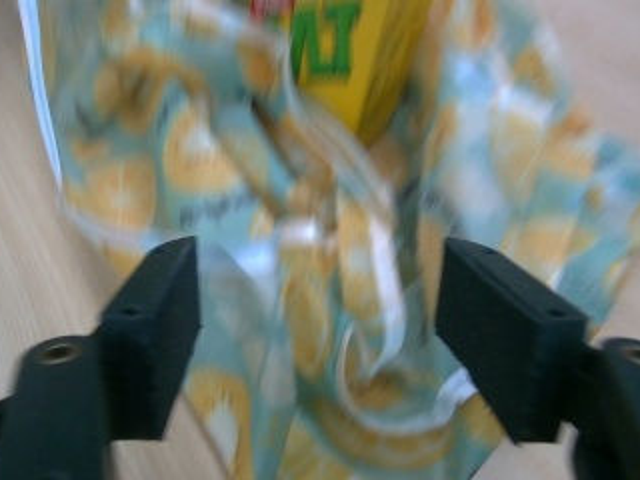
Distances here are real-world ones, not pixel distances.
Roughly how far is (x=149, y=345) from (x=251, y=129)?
144mm

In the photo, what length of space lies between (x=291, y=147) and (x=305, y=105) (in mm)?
20

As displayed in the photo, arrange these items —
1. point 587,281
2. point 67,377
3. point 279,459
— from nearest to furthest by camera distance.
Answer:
point 67,377 → point 279,459 → point 587,281

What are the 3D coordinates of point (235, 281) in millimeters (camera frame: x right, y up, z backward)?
(-31, -15, -157)

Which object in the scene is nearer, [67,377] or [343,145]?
[67,377]

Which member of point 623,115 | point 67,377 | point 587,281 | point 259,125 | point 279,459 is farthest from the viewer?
point 623,115

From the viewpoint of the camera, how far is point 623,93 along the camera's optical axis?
268 millimetres

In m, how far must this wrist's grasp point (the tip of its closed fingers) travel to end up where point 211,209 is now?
0.069

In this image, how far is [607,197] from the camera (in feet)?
0.629

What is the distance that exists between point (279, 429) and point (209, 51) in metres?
0.153

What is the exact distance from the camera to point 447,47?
0.637ft

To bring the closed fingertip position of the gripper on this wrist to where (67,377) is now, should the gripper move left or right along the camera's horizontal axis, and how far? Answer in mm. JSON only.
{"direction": "left", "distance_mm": 34}

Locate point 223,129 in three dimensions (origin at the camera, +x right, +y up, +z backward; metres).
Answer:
(-0.044, 0.050, -0.191)

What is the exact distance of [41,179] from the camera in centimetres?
19.3

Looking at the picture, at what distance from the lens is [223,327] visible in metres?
0.159

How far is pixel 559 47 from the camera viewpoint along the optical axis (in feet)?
0.935

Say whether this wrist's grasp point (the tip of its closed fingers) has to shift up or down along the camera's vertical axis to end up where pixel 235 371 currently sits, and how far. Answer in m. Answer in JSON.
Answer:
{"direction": "down", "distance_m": 0.039}

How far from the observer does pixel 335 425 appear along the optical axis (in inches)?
6.05

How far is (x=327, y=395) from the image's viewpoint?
153 millimetres

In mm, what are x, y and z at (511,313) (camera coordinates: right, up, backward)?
(33, -13, -79)

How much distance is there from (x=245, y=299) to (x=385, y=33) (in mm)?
108

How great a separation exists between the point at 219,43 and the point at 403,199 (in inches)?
4.24

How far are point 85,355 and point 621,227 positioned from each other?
205 millimetres

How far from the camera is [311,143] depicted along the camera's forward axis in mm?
188

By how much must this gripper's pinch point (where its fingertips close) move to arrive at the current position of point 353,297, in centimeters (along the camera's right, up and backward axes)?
(1.3, -1.2, -4.2)

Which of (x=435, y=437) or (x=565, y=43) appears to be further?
(x=565, y=43)

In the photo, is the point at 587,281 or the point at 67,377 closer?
the point at 67,377
